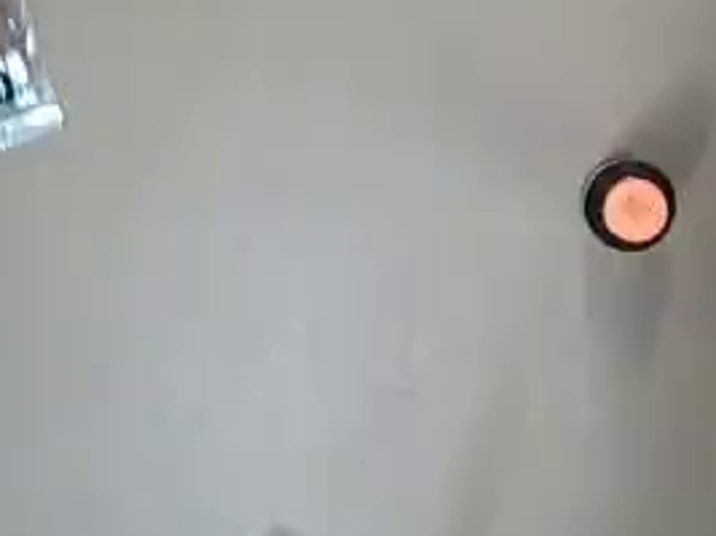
The surface at (x=435, y=242) and the surface at (x=272, y=223) are nine centimetres apart.
The range from the camera to the surface at (x=256, y=440) is sixty-one centimetres.
The surface at (x=52, y=491) sits sixty-three centimetres from the camera.
